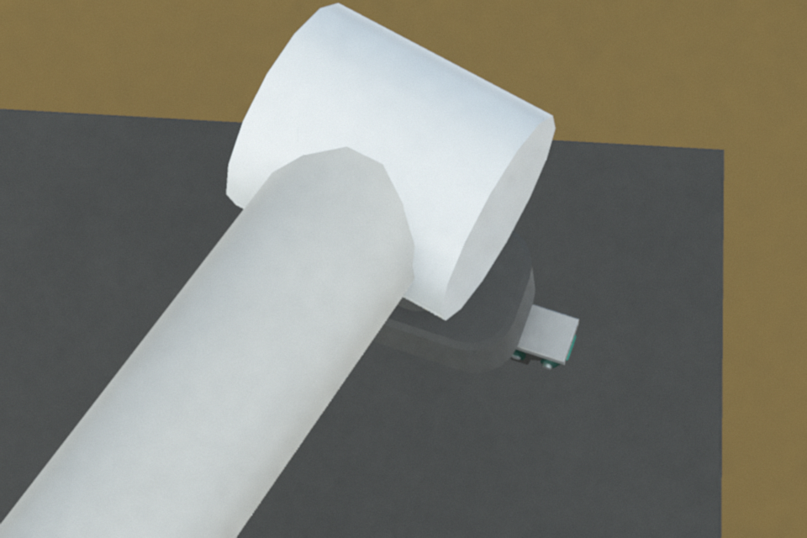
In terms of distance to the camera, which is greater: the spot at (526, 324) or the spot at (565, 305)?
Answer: spot at (565, 305)
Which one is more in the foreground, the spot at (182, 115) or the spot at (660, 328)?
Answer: spot at (660, 328)
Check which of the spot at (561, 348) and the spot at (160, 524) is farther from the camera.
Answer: spot at (561, 348)
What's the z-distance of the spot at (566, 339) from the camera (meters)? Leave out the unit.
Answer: 0.984
